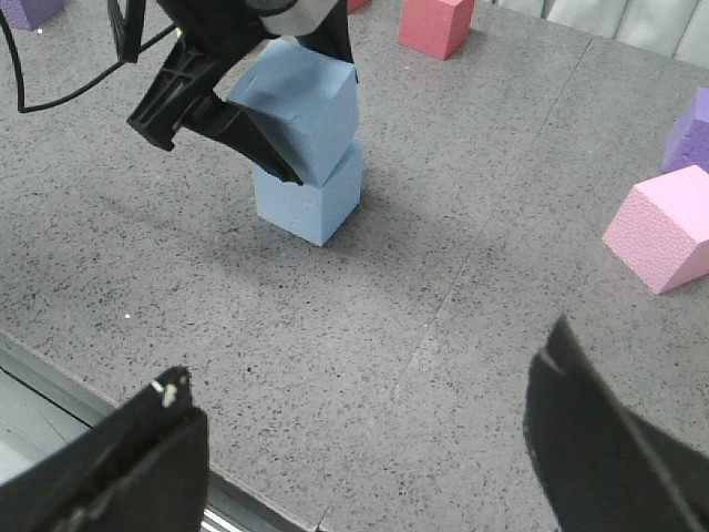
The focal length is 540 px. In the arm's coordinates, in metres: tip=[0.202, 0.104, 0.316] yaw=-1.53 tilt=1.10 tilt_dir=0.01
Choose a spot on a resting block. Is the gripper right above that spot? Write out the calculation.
Resting block: at (658, 232)
Spot straight below the gripper: below the image
Error right in the image ≈ 0.220 m
Error up in the image ≈ 0.216 m
Image right, in the arm's axes = (cos(yaw), sin(yaw)) = (cos(-1.53), sin(-1.53)) = (0.041, -0.999)
Image up, in the arm's axes = (-sin(yaw), cos(yaw)) = (0.999, 0.041)
Move = error right * image right + error up * image up = 0.220 * (0.041, -0.999) + 0.216 * (0.999, 0.041) = (0.225, -0.211) m
Target = tip + move = (0.202, 0.104) + (0.225, -0.211) = (0.427, -0.107) m
Length of the move = sqrt(0.225^2 + (-0.211)^2) = 0.308 m
Lined up (within 0.02 m)? 0.308 >= 0.02, so no
